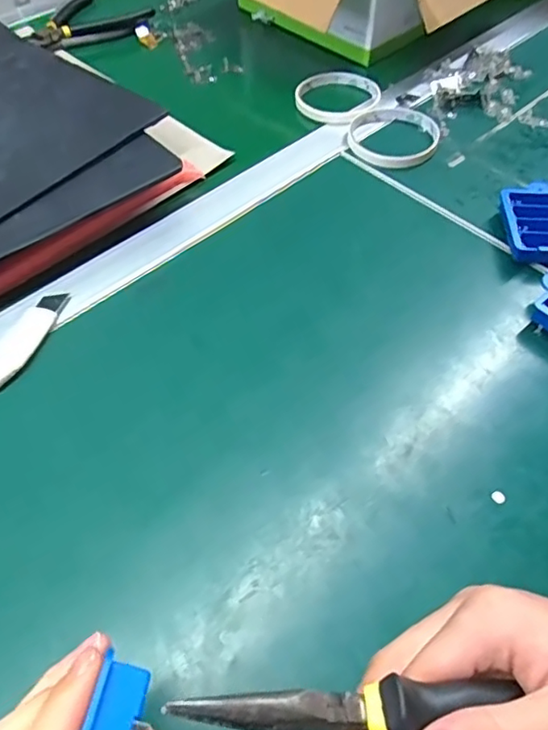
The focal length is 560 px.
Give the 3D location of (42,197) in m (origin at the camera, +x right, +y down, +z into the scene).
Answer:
(-0.169, -0.123, 0.409)

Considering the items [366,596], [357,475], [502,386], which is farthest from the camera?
[502,386]

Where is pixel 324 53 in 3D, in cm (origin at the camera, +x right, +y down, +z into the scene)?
(5.6, -34.6, 62.1)

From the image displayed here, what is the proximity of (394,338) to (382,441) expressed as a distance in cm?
8.4

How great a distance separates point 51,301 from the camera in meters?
0.406

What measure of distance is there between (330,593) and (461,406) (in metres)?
0.146

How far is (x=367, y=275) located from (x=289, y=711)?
309mm

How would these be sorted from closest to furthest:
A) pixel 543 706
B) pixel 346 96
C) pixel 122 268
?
1. pixel 543 706
2. pixel 122 268
3. pixel 346 96

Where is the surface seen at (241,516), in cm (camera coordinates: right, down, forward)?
(-1.9, 8.7, 32.2)

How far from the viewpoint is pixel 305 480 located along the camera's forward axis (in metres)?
0.333

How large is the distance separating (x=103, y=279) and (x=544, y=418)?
12.64 inches

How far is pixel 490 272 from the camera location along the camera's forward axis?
1.437ft

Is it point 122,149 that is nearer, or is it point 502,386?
point 502,386

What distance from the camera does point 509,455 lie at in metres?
0.340

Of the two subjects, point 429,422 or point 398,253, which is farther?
point 398,253

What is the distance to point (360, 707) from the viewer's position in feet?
0.650

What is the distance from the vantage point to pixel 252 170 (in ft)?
1.544

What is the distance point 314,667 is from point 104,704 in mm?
127

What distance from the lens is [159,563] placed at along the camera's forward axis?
0.305 meters

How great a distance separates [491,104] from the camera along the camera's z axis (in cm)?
55.2

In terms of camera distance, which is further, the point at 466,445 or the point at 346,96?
the point at 346,96

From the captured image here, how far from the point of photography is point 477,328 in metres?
0.401

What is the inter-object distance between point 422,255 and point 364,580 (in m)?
0.261
